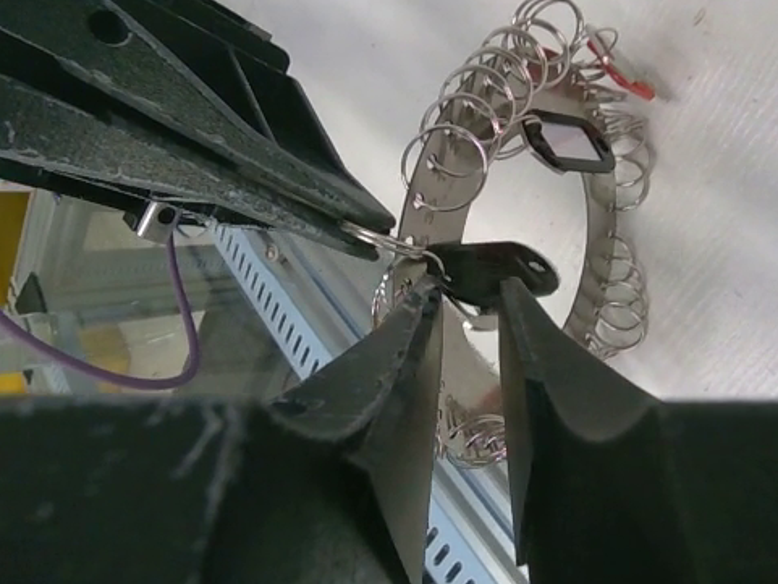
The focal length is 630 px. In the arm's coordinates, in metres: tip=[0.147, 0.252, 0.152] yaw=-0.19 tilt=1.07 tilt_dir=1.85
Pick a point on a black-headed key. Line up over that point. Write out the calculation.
Black-headed key: at (503, 262)
Spot straight below the gripper: (687, 264)
Gap right in the image ~ -0.005 m
Gap up in the image ~ 0.006 m
Image right, in the arm's axes = (cos(yaw), sin(yaw)) = (cos(-0.19), sin(-0.19)) = (0.982, -0.189)
Image up, in the arm's axes = (-sin(yaw), cos(yaw)) = (0.189, 0.982)
Move = gap right * image right + gap up * image up = -0.005 * (0.982, -0.189) + 0.006 * (0.189, 0.982) = (-0.004, 0.007) m
Target = tip + move = (0.147, 0.252) + (-0.004, 0.007) = (0.143, 0.259) m
Distance to move = sqrt((-0.004)**2 + 0.007**2) = 0.008 m
Already lined up (within 0.02 m)? 0.008 < 0.02, so yes
